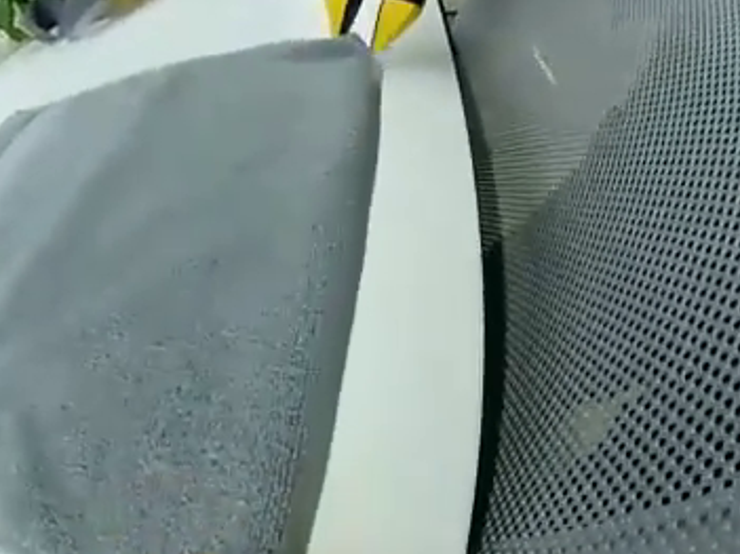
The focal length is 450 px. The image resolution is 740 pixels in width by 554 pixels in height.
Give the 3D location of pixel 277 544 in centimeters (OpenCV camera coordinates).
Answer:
(-2.5, 7.7, 11.1)

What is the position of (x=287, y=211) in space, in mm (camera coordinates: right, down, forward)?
(-36, -30, 197)

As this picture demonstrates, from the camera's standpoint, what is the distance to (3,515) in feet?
0.35

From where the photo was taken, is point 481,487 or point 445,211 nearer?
point 481,487

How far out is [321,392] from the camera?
0.14m

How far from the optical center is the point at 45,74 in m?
0.40

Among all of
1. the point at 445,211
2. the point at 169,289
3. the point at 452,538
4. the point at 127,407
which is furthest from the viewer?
the point at 445,211

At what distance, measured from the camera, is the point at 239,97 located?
27.0cm

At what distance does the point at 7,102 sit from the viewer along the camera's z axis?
377mm

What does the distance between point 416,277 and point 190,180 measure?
0.13m

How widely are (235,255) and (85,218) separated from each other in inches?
3.92

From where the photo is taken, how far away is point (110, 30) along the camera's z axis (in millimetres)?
469

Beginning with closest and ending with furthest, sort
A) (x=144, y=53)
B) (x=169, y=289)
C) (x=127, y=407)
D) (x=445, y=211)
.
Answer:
(x=127, y=407) → (x=169, y=289) → (x=445, y=211) → (x=144, y=53)

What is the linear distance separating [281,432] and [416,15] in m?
0.27

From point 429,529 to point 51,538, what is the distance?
0.13 metres

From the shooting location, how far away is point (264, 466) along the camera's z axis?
12.6cm

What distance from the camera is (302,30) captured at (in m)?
0.35

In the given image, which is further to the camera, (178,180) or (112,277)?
(178,180)

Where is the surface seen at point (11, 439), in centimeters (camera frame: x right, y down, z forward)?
(-14.2, 6.0, 12.7)

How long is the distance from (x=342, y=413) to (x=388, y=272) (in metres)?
0.06

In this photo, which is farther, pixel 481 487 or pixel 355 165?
pixel 355 165

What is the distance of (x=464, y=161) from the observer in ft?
0.73

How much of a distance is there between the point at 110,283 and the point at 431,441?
0.488ft
